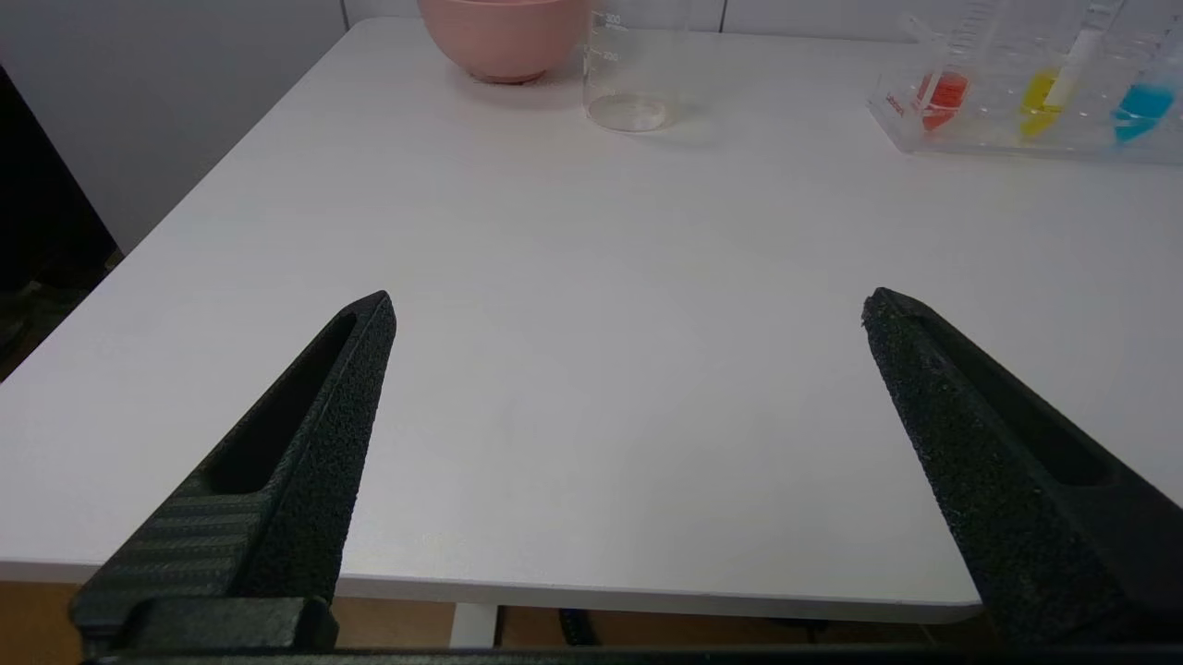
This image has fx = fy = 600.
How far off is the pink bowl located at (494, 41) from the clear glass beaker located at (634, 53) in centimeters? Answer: 11.4
